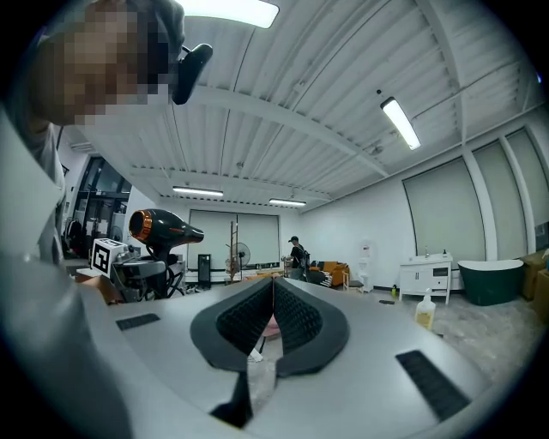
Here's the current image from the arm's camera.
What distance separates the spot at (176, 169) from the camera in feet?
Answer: Depth: 7.6 feet.
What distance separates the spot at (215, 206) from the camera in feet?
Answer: Looks like 14.9 feet.
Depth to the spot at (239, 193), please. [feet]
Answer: Its depth is about 12.9 feet.
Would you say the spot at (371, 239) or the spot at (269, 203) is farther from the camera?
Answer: My answer is the spot at (269, 203).
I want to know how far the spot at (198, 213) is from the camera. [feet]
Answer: Approximately 14.3 feet.
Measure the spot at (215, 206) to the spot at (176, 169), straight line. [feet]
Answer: It comes to 7.5 feet.
